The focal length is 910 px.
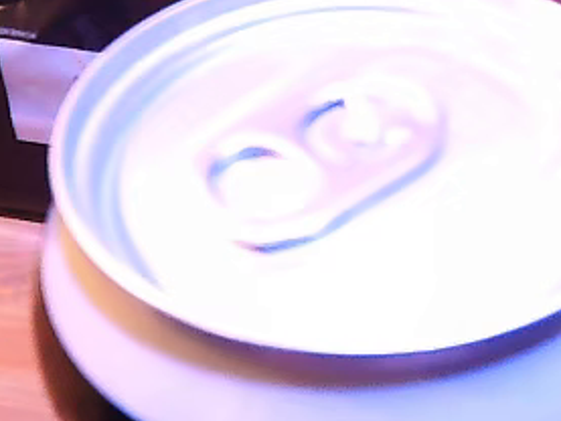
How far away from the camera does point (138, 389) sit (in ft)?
0.259

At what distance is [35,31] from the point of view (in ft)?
0.945

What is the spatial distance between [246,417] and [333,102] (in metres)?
0.038

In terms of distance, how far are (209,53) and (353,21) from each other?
0.017 meters

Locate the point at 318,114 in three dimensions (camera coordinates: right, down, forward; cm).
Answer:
(0.4, -1.0, 9.7)

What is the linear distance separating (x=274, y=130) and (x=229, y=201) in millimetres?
11

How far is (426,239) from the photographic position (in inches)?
3.24

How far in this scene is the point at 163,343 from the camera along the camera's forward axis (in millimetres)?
79

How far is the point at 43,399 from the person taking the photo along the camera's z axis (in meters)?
0.271

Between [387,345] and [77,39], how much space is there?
0.233 m

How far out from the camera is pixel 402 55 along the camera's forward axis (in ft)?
0.335

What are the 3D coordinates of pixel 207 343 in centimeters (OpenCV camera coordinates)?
(-0.6, 1.1, 7.7)

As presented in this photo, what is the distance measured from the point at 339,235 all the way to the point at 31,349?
22.3 cm

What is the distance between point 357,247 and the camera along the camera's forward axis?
0.083 m

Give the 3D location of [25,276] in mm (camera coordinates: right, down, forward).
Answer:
(-85, 22, 314)

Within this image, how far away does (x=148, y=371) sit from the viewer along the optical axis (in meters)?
0.079

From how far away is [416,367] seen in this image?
0.233ft
